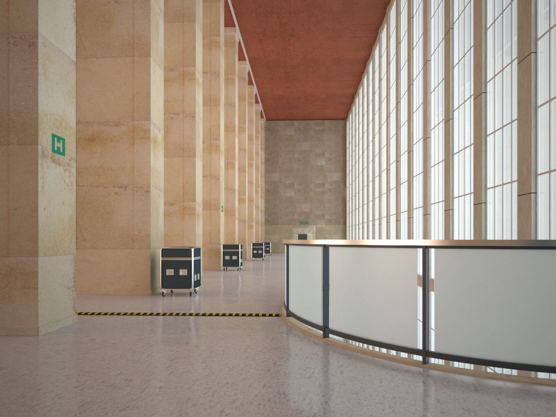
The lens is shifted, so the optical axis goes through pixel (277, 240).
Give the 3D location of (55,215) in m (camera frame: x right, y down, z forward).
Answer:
(-4.39, -0.48, 9.48)

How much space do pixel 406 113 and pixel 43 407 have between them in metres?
25.6

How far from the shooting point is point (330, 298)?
8405 millimetres

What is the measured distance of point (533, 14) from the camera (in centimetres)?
1198

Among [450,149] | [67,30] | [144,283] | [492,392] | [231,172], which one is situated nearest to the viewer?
[492,392]

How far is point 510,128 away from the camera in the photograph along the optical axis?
13.5 m

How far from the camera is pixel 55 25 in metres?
9.48

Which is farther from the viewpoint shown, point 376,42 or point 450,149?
point 376,42

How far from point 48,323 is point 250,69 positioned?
126 ft

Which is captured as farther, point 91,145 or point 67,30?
point 91,145

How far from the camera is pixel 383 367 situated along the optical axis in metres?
6.66

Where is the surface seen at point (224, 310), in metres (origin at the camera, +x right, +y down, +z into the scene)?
(-1.33, 1.77, 11.98)

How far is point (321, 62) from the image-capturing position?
4205cm

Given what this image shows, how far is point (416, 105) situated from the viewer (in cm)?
2457

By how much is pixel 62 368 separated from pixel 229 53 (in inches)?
1282

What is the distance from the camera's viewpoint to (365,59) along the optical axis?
4144cm

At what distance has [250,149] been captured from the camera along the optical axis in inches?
1905

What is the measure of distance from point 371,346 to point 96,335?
3433 cm

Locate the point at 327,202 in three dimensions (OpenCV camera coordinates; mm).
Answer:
(6375, -4826, 62333)

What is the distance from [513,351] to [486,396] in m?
0.98

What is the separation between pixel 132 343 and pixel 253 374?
2.87m

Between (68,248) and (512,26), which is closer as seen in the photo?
(68,248)

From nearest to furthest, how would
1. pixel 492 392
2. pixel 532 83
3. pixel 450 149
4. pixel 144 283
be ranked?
pixel 492 392 < pixel 532 83 < pixel 144 283 < pixel 450 149
